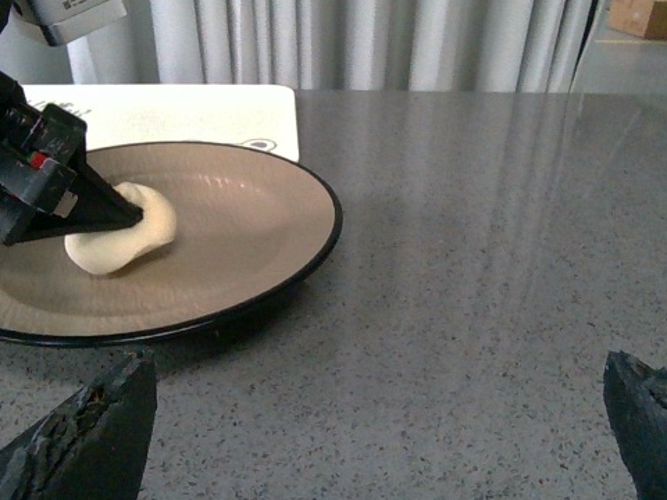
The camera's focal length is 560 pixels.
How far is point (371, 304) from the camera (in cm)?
32.0
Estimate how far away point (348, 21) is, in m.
0.704
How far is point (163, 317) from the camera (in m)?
0.236
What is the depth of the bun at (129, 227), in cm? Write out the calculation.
True size ≈ 6.1 cm
Endpoints: (87, 271), (161, 195)
Apparent size = √((161 − 87)² + (271 − 195)²) = 106 px
Depth = focal length × true size / apparent size = 560 × 6.1 / 106 = 32.2 cm
